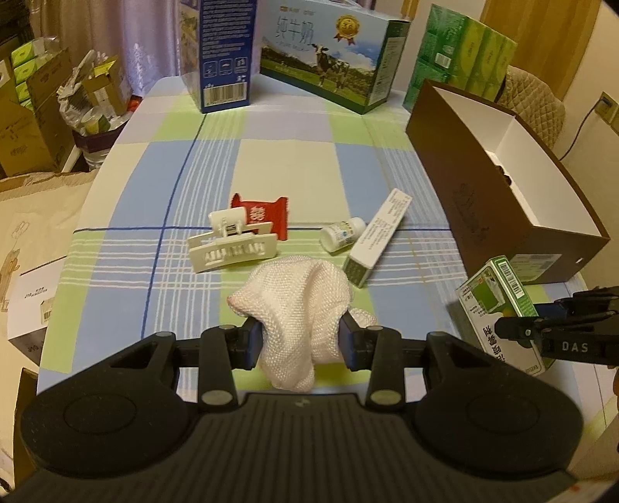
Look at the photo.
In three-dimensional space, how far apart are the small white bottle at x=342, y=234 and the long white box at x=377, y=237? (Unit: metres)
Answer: 0.04 metres.
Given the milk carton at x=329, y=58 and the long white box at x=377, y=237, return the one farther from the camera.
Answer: The milk carton.
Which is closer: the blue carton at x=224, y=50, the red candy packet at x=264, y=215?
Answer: The red candy packet.
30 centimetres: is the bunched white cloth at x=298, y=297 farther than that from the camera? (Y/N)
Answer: N.
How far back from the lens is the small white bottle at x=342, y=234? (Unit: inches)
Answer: 12 inches.
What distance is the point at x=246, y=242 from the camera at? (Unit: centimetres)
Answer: 27 centimetres.
